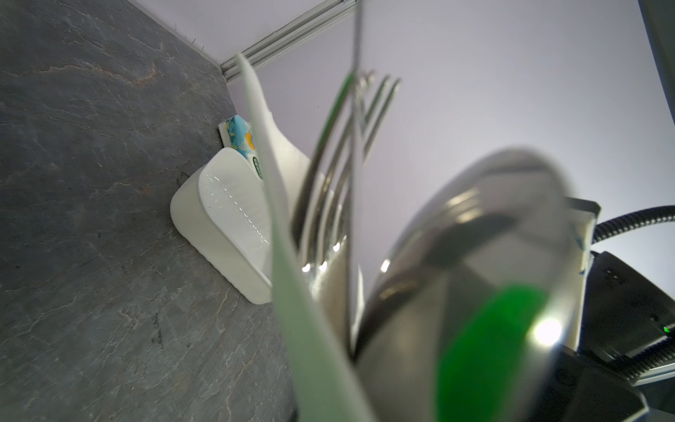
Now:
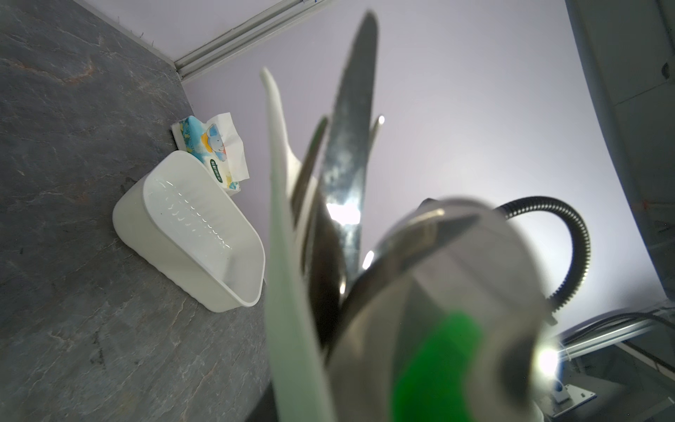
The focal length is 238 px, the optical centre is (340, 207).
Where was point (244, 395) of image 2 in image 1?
[279, 388]
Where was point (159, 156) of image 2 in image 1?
[208, 153]
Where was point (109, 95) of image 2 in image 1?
[168, 95]
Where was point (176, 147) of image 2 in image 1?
[222, 144]
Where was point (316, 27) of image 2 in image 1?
[355, 26]
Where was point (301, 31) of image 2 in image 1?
[340, 31]
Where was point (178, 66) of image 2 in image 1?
[224, 69]
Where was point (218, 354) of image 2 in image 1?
[257, 345]
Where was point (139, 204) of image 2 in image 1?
[194, 196]
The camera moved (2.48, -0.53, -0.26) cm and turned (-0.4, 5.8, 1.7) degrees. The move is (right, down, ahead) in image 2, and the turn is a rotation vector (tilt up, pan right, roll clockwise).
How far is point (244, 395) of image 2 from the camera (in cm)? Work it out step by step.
Same point in image 1: (279, 388)
Lens distortion: small, but non-square pixels can throw off triangulation
Estimated depth ≈ 38.5 cm
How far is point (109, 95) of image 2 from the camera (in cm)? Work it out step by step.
Same point in image 1: (168, 95)
Lens distortion: small, but non-square pixels can throw off triangulation
Estimated depth ≈ 35.8 cm
